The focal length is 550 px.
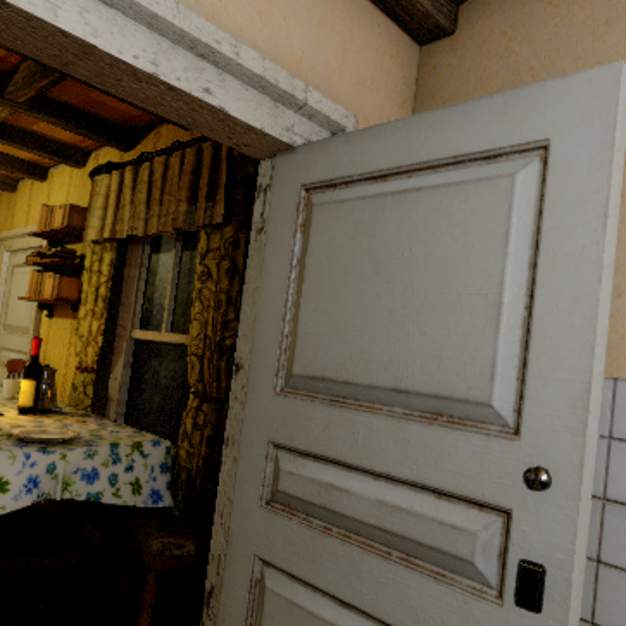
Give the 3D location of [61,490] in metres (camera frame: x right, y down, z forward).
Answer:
(-1.13, 0.80, 2.48)

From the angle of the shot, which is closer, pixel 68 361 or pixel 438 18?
pixel 438 18

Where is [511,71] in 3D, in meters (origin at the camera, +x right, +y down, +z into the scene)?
(0.74, -0.90, 2.08)

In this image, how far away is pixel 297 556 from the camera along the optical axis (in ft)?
5.31

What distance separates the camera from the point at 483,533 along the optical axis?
1240 mm

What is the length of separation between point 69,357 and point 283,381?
3.25 metres

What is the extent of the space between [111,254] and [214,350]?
149 cm

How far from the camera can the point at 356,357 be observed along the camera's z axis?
1.57 m

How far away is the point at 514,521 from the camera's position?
1.19 metres

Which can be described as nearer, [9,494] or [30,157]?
[9,494]

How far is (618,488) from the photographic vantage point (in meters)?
1.61

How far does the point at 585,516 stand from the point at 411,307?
0.64 meters

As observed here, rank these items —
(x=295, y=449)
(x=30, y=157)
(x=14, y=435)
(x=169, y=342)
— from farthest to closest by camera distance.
(x=30, y=157), (x=169, y=342), (x=14, y=435), (x=295, y=449)

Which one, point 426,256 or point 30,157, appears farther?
point 30,157

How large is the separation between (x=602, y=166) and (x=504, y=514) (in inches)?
31.3

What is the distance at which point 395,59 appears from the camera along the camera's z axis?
7.51 feet

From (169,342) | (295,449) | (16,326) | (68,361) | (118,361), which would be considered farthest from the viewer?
(16,326)

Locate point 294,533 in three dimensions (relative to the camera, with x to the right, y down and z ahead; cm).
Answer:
(-6, 67, 164)

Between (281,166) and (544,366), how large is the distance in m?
1.14

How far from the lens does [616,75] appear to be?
1189 mm

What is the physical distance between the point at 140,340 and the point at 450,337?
2912 millimetres

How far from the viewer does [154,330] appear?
3.73 meters

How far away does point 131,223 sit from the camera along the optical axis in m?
3.51
